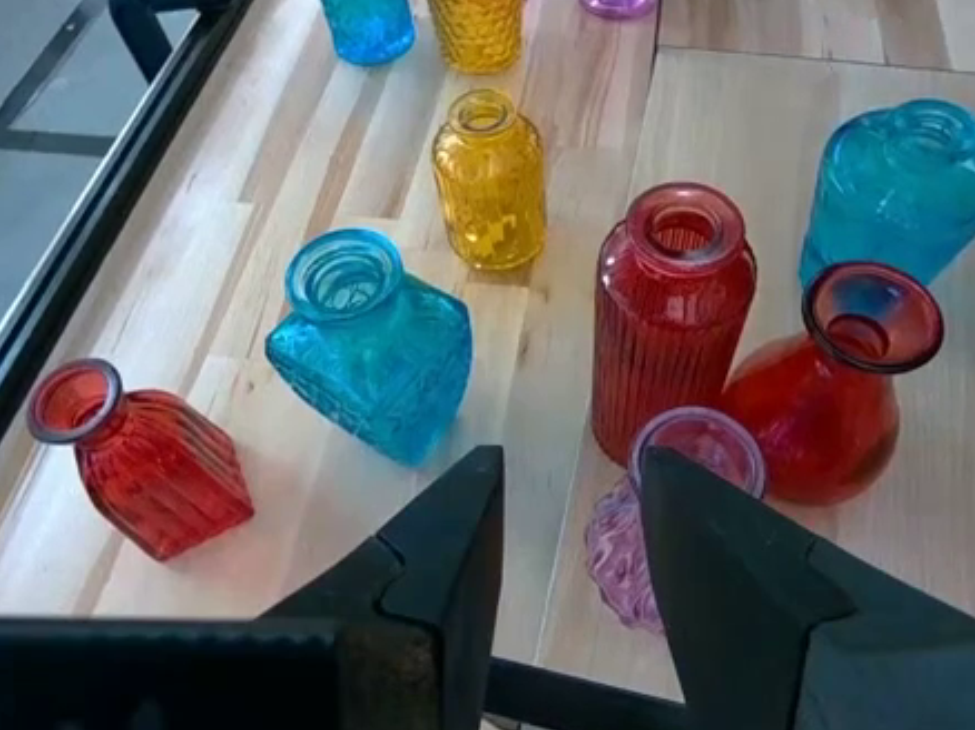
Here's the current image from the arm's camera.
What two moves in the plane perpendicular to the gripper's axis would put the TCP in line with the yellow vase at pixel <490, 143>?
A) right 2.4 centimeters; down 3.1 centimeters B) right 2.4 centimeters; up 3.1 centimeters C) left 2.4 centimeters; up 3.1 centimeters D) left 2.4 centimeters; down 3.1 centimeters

C)

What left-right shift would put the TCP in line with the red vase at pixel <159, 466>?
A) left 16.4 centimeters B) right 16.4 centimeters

A)

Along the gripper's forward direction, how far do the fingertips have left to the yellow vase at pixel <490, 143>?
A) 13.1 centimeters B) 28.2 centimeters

B)

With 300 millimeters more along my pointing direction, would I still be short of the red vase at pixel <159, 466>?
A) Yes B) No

B)

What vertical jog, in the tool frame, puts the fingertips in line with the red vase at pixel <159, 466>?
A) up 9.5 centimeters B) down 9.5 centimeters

B)

